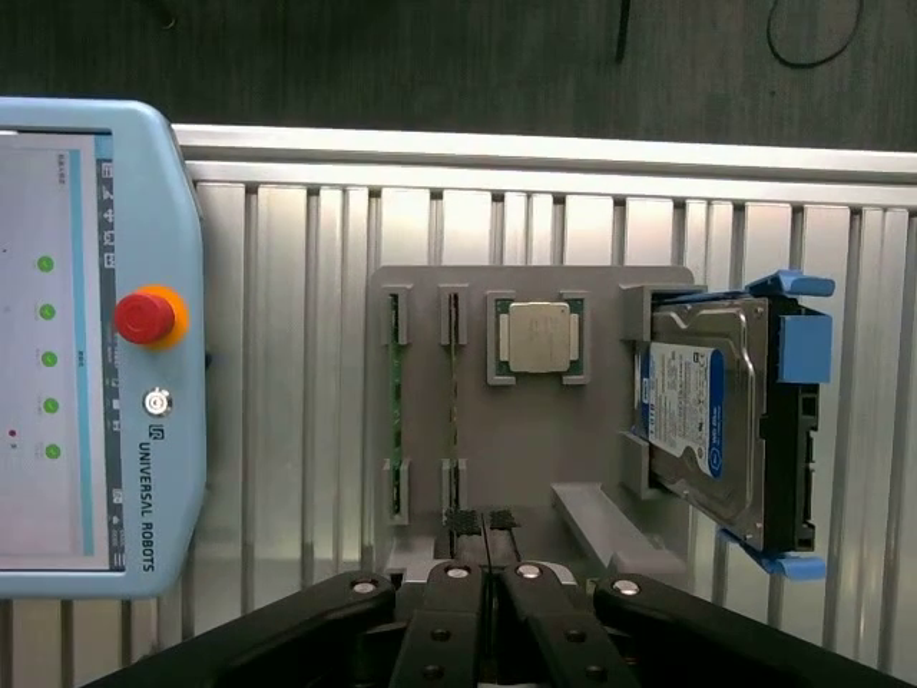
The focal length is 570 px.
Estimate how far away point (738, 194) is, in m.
0.371
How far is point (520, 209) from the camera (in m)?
0.369
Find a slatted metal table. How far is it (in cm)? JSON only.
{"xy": [300, 373], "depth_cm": 36.9}
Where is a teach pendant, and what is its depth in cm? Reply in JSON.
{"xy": [102, 343], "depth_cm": 33.0}
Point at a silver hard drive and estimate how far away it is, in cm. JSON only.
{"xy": [708, 416], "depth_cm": 26.2}
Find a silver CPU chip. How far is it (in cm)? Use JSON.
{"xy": [539, 340], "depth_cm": 35.0}
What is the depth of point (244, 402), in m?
0.369
